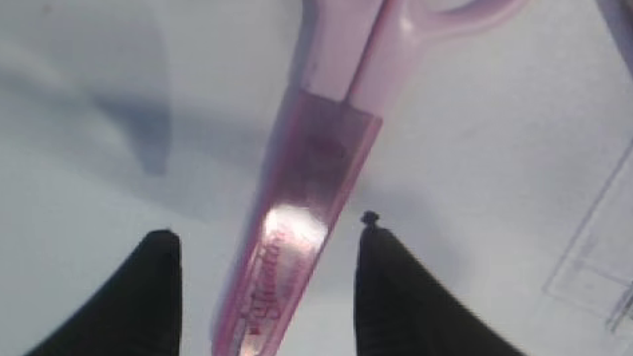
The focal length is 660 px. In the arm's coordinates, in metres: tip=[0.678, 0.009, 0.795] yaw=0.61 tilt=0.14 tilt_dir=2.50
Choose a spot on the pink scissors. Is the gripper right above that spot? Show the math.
Pink scissors: pixel (376, 26)
Where the gripper would land: (272, 221)
Error right in the image ≈ 0.021 m
Error up in the image ≈ 0.043 m
Image right, in the arm's axes = (cos(yaw), sin(yaw)) = (cos(0.61), sin(0.61)) = (0.820, 0.573)
Image up, in the arm's axes = (-sin(yaw), cos(yaw)) = (-0.573, 0.820)
Move = error right * image right + error up * image up = 0.021 * (0.820, 0.573) + 0.043 * (-0.573, 0.820) = (-0.007, 0.047) m
New position = tip + move = (0.678, 0.009) + (-0.007, 0.047) = (0.671, 0.056) m
Distance to move = sqrt((-0.007)^2 + 0.047^2) = 0.048 m
Lined up (within 0.02 m)? 0.048 >= 0.02, so no
